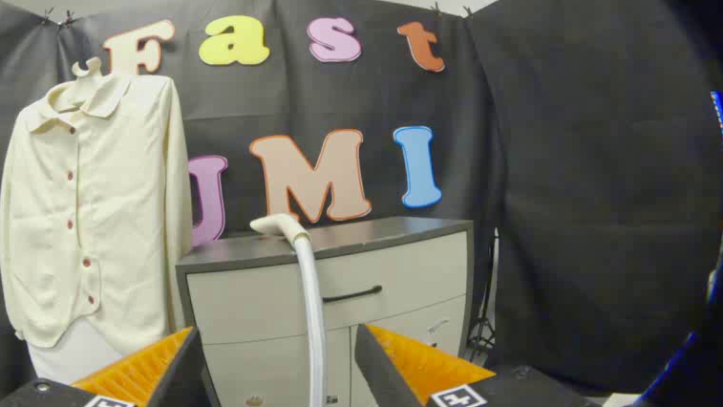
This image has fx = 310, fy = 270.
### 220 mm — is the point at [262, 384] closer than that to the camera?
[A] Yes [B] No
[B]

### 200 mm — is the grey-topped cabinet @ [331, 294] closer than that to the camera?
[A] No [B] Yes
[A]

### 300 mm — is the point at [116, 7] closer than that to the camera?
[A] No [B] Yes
[A]

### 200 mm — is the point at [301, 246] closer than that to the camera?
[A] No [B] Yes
[A]

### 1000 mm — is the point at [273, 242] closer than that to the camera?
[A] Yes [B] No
[A]

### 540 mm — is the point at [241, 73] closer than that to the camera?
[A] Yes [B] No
[B]

